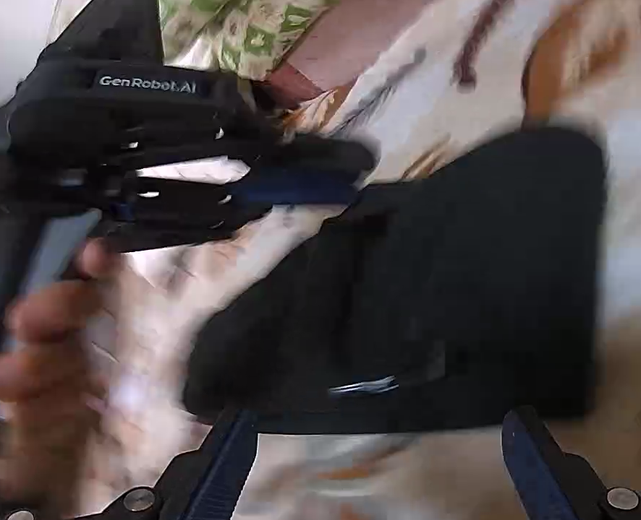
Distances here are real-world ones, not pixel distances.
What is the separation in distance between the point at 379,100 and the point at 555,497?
417 millimetres

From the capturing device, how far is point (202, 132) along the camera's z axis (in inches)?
5.57

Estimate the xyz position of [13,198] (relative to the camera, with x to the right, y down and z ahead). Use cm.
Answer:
(-11.6, -2.5, 13.8)

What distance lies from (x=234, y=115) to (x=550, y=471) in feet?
0.437

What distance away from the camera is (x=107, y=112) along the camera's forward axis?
4.98 inches

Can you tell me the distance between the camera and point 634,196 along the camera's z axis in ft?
0.525

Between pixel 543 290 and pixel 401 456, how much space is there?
0.346 ft

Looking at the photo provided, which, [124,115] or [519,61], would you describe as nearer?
[124,115]

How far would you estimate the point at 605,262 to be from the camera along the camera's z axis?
0.159 m

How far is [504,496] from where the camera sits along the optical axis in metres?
0.146

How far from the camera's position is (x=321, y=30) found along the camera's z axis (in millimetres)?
503

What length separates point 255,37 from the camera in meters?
0.477

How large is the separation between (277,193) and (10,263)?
0.379 ft

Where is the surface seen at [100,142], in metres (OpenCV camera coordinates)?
(-0.078, -0.042, 0.139)

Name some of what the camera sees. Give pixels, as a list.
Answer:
- pants (473, 267)

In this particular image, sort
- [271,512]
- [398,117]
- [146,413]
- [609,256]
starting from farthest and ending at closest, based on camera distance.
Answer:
[146,413]
[398,117]
[271,512]
[609,256]

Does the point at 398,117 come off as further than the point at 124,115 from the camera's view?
Yes

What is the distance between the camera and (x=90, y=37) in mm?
151
